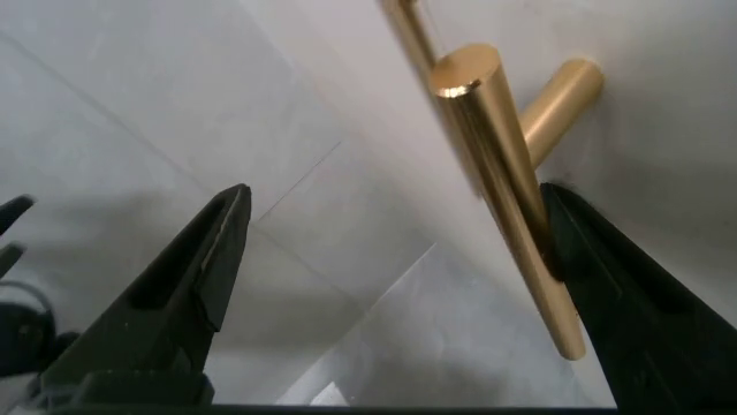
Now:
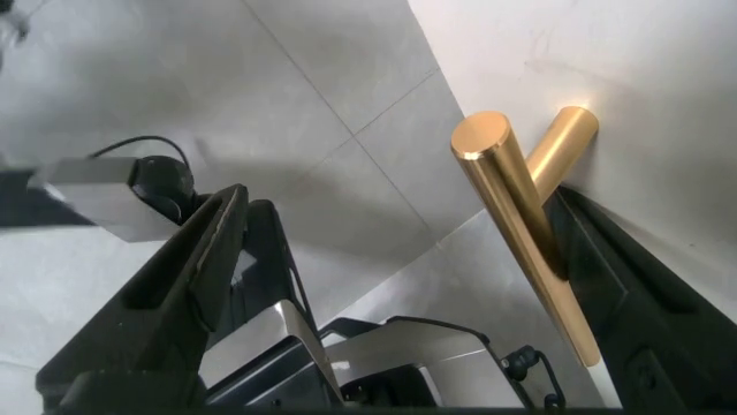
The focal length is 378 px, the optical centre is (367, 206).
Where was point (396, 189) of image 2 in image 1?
[311, 270]
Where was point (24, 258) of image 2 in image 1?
out of view
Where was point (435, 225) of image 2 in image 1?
[360, 297]
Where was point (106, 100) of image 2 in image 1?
out of view
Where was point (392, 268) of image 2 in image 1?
[319, 350]
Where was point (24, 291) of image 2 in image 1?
out of view
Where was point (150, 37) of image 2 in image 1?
out of view
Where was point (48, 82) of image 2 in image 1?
out of view
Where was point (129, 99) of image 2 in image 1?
out of view
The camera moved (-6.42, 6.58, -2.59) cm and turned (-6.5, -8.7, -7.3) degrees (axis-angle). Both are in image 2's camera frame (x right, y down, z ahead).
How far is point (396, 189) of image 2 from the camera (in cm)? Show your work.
Same point in image 1: (311, 270)
Lens distortion: small
Corrected for the turn = (311, 270) rotated by (6.5, 8.7, 7.3) degrees = (364, 222)
Parallax in y = 222 - 189 = 33 px
Pixels from centre = 222 - 206 = 16 px
Depth = (focal length × move down - pixels from centre × move ahead) / parallax = (378 × 6.58 - 16 × (-2.59)) / 33 = (2487.24 - (-41.44)) / 33 = 2528.68 / 33 = 76.6 cm
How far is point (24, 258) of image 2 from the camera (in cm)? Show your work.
Same point in image 1: out of view, so can't triangulate
Depth ≈ 59.6 cm
